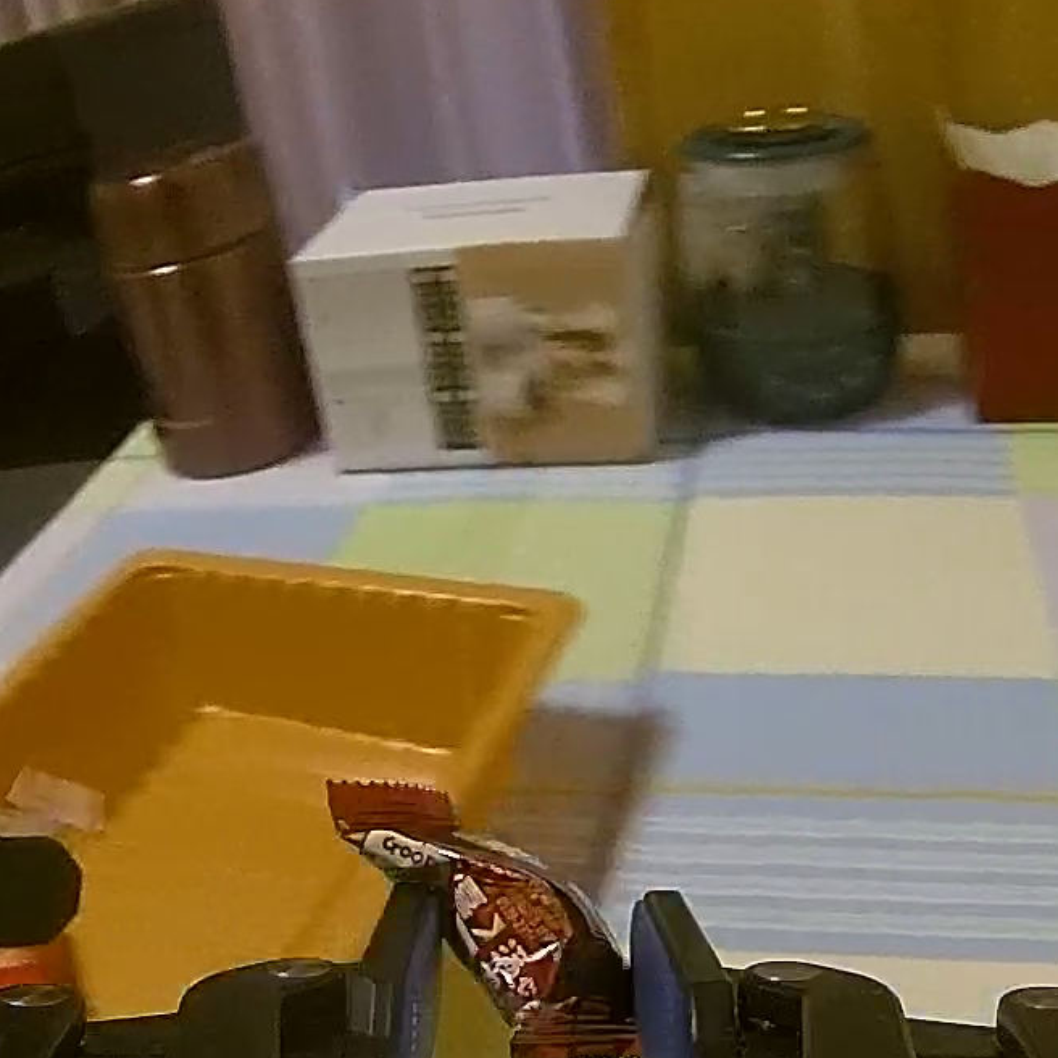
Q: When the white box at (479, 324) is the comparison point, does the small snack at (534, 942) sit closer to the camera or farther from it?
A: closer
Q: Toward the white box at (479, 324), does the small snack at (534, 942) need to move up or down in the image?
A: up
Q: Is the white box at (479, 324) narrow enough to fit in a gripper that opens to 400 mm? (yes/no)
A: yes
